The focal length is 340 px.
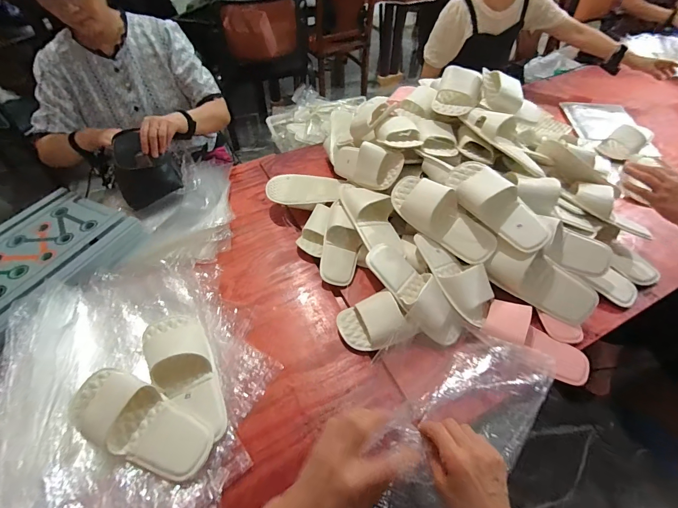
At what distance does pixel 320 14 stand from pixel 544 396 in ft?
6.236

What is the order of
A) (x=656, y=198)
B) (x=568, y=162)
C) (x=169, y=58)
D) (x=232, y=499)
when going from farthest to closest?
(x=169, y=58) → (x=568, y=162) → (x=656, y=198) → (x=232, y=499)

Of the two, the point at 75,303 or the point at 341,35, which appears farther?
the point at 341,35

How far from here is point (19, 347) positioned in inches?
21.05

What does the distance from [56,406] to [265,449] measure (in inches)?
12.81

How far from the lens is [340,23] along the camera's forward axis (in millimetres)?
1764

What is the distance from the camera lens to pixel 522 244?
643 millimetres

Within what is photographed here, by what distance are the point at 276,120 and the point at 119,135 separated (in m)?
0.693

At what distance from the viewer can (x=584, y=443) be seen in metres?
0.931

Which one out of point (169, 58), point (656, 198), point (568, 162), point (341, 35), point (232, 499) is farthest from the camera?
point (341, 35)

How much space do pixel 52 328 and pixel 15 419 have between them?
0.147 metres

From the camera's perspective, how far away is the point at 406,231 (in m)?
0.798

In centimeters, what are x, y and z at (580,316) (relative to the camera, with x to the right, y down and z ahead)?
(46.3, 12.0, 64.0)

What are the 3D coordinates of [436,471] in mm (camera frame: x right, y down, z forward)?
(104, 233, 359)

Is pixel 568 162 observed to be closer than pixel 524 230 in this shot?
No

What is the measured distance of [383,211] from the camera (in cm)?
77.8

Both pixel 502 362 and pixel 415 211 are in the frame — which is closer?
pixel 502 362

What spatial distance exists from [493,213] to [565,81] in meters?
1.041

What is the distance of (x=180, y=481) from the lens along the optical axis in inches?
19.11

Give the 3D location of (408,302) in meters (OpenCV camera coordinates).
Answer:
(0.135, 0.093, 0.649)

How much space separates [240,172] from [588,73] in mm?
1329

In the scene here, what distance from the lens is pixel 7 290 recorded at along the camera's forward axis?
0.666m

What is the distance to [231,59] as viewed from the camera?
1.876m
